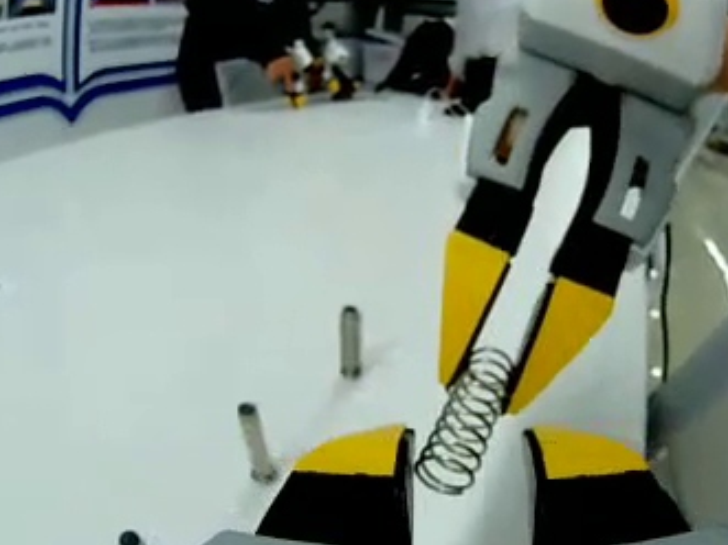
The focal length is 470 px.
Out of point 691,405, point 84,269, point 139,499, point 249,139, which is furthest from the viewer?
point 249,139

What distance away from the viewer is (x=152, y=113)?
2303mm

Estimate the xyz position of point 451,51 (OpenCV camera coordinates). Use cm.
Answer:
(38.9, -103.8, 198.6)

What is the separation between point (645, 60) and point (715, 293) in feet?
7.62

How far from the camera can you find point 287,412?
31.2 centimetres

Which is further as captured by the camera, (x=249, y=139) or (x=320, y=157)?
(x=249, y=139)

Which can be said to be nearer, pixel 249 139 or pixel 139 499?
pixel 139 499

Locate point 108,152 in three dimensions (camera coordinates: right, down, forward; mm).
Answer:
(-551, -225, 857)

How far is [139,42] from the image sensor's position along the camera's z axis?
203.6cm

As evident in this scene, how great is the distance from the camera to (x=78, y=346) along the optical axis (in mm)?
346

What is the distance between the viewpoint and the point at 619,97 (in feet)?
0.49

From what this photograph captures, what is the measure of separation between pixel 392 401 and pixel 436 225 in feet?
1.08

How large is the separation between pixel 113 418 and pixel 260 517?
0.431 feet

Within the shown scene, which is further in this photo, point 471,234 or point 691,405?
point 691,405

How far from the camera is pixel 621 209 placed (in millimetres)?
140

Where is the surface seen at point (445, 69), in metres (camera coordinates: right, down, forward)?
(0.358, -0.945, 1.995)

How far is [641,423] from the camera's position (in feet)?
0.94

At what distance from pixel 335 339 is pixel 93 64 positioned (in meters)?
2.25

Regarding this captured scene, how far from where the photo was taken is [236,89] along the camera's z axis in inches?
54.93

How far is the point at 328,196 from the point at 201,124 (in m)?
0.63

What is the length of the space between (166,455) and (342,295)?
0.23m

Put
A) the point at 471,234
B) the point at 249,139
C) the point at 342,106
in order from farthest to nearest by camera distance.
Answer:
the point at 342,106 → the point at 249,139 → the point at 471,234

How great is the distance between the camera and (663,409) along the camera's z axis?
0.29 m
